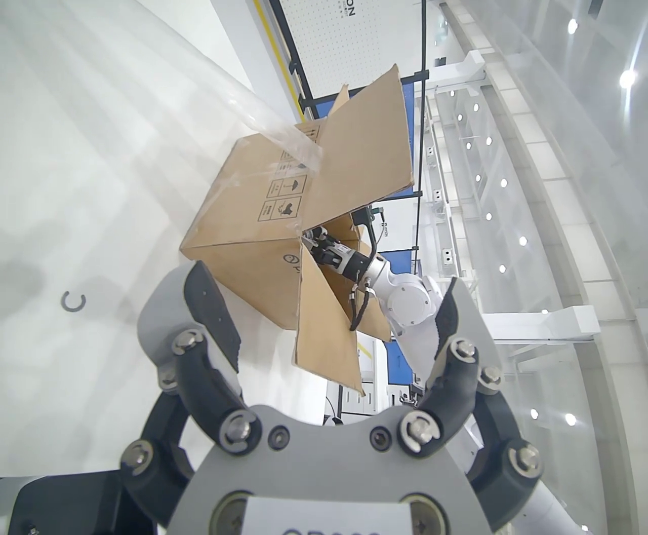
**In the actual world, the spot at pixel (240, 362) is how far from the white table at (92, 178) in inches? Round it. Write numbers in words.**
twelve inches

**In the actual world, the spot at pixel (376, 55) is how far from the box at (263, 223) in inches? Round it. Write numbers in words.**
ninety-four inches

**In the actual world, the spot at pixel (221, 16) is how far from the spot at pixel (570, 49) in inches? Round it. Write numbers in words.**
two hundred sixty inches

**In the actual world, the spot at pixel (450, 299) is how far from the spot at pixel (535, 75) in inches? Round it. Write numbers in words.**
three hundred sixteen inches

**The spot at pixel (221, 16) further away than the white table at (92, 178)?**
yes

